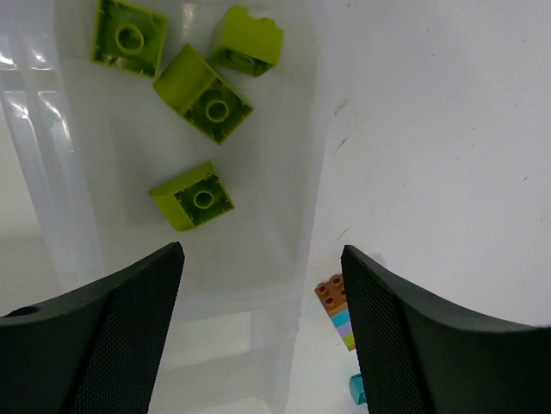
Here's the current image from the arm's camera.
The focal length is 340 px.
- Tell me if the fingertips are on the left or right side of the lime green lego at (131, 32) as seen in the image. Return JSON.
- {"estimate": "right"}
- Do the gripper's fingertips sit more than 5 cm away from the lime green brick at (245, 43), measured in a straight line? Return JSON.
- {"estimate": true}
